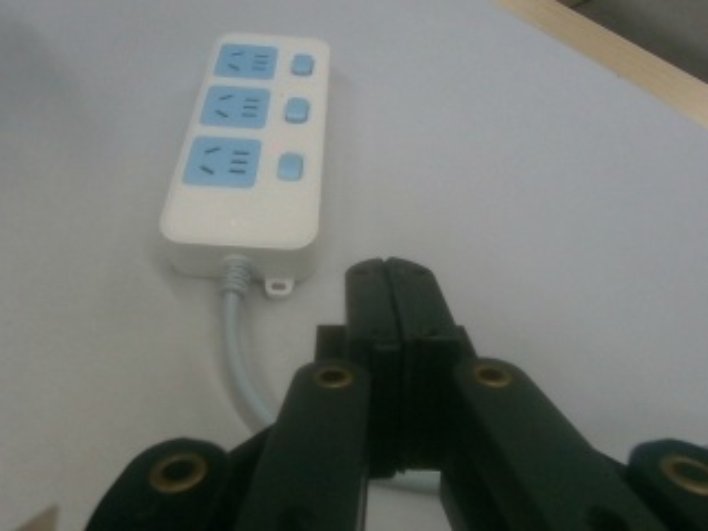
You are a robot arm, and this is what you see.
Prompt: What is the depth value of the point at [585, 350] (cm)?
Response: It's about 23.0 centimetres away.

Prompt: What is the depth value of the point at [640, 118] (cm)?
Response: It's about 33.4 centimetres away.

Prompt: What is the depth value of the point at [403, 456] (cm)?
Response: It's about 8.2 centimetres away.

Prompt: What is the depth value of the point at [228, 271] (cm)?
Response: It's about 21.1 centimetres away.

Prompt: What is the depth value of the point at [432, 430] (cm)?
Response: It's about 8.2 centimetres away.

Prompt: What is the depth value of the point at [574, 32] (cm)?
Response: It's about 41.3 centimetres away.

